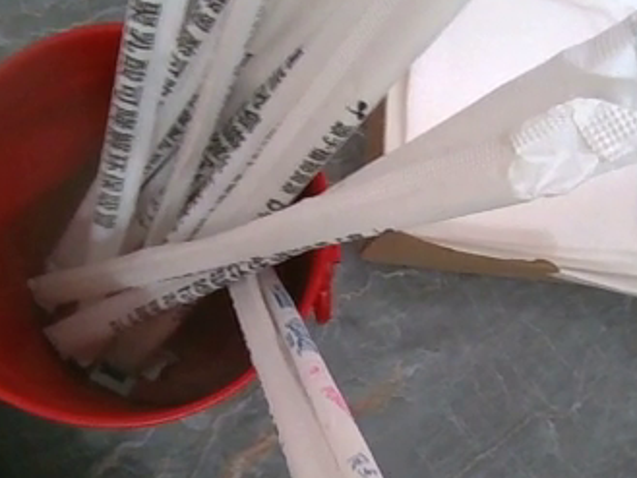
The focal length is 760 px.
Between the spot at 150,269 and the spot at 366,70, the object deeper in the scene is the spot at 150,269.
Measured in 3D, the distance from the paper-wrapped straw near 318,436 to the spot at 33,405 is 7.9cm.
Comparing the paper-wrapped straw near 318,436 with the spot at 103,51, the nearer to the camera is the paper-wrapped straw near 318,436.
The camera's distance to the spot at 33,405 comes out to 16.8cm.
